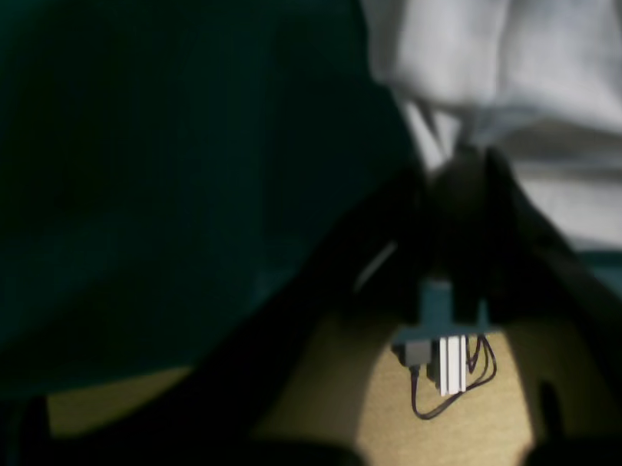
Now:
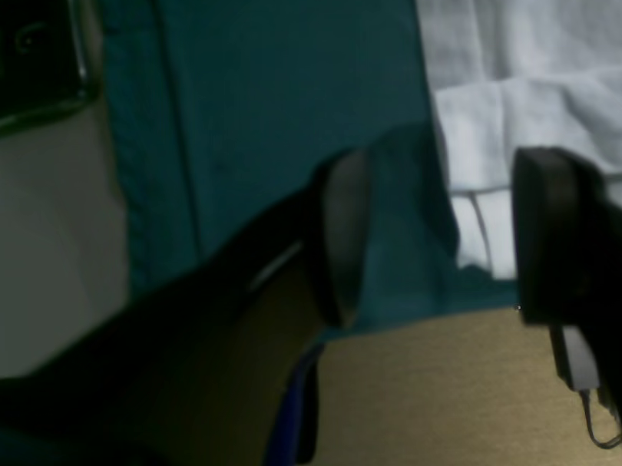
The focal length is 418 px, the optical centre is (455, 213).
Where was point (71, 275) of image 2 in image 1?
out of view
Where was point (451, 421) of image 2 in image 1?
hidden
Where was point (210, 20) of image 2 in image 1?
out of view
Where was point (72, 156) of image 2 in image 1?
out of view
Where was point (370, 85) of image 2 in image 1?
out of view
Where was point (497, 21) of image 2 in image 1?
out of view
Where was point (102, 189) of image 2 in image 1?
out of view
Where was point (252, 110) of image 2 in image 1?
out of view
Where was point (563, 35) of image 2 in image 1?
out of view
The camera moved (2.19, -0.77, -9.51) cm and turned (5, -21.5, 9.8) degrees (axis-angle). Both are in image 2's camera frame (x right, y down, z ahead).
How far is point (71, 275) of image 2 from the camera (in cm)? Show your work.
Match in image 1: out of view, so can't triangulate
Depth ≈ 21.9 cm
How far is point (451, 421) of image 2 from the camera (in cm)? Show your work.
Match in image 1: hidden, so can't triangulate
Depth ≈ 99.6 cm
